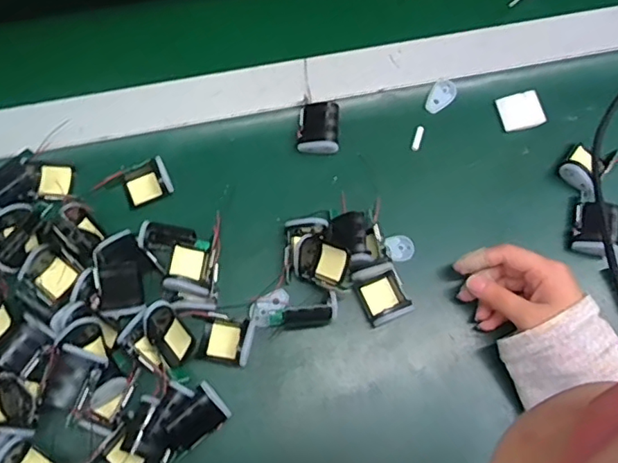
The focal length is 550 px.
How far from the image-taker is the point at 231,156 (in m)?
0.494

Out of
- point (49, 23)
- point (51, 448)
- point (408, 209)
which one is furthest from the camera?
point (49, 23)

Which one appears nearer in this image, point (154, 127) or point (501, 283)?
point (501, 283)

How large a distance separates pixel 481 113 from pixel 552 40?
4.29 inches

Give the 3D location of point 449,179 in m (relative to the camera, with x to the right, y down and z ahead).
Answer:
(0.129, -0.048, 0.502)

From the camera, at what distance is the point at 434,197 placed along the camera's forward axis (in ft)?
1.617

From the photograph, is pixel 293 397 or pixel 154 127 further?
pixel 154 127

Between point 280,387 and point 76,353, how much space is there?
15.6 cm

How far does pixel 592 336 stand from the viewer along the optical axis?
15.34 inches

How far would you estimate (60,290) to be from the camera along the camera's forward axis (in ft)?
1.478

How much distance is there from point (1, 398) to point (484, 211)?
419 millimetres

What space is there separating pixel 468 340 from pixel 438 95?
0.227 metres

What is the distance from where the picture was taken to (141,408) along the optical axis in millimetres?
412

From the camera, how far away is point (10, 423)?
0.401 m

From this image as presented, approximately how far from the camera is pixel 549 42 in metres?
0.534

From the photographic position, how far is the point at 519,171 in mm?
506

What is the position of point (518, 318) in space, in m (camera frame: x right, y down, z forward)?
(0.155, 0.064, 0.405)

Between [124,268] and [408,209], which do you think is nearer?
[124,268]

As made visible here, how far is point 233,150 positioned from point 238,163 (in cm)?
1.4

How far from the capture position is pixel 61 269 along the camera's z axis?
45.6cm

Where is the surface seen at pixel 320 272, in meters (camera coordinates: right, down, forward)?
(0.009, 0.033, 0.452)

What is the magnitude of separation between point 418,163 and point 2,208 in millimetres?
361

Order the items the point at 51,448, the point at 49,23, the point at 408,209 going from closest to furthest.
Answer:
1. the point at 51,448
2. the point at 408,209
3. the point at 49,23
